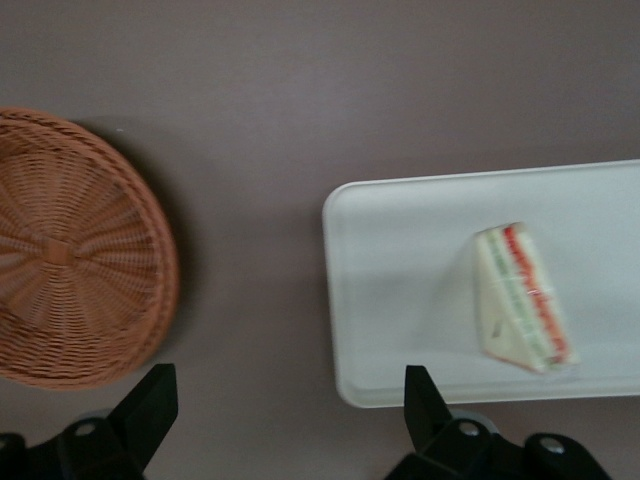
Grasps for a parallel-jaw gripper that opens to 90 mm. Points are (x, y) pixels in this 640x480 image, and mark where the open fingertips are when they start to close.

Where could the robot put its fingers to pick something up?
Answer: [[493, 359], [583, 351]]

